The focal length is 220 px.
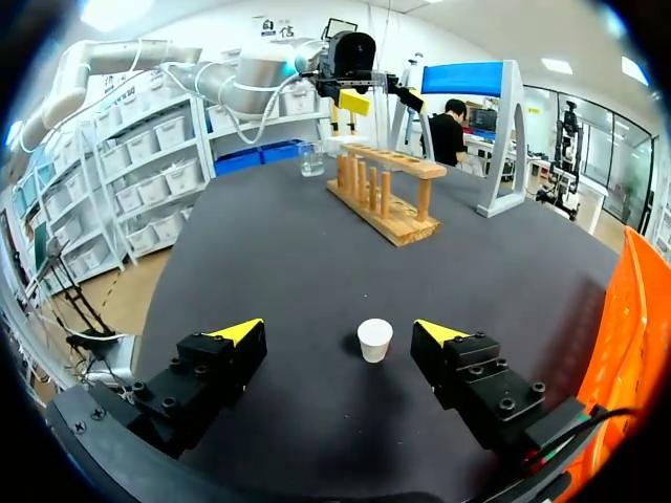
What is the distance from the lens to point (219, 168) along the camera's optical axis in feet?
5.198

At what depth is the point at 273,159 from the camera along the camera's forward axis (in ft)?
5.653

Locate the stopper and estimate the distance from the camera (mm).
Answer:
[373,341], 121 mm

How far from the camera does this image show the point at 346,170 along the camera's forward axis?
34.9 cm

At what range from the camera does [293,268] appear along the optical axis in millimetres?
229

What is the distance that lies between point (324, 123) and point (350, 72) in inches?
86.62

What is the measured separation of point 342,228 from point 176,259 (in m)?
0.250

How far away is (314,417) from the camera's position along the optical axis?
0.340 ft

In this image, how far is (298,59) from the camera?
0.310m

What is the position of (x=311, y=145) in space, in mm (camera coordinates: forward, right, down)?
(482, -66, -236)

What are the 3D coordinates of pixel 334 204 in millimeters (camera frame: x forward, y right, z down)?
(362, -8, -67)

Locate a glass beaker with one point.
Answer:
(309, 159)

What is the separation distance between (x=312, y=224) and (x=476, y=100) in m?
4.348

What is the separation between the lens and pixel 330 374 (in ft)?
0.426

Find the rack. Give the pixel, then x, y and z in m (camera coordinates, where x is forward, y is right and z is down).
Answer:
(383, 195), at (0.258, 0.052, -0.060)

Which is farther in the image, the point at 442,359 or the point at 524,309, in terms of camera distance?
the point at 524,309

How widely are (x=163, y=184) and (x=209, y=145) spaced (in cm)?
54.1

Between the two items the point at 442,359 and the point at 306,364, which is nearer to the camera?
the point at 442,359

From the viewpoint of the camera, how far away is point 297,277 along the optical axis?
8.56 inches
